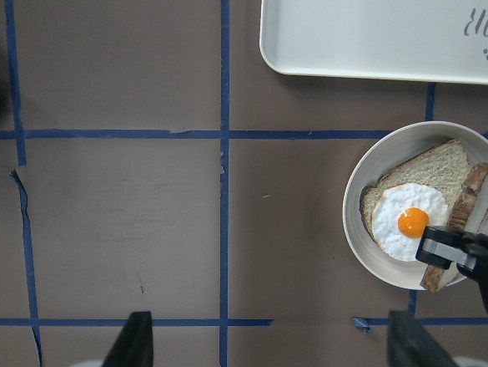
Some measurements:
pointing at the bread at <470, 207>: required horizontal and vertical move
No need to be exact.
21 centimetres right and 1 centimetre up
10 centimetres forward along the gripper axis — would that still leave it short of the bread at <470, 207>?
yep
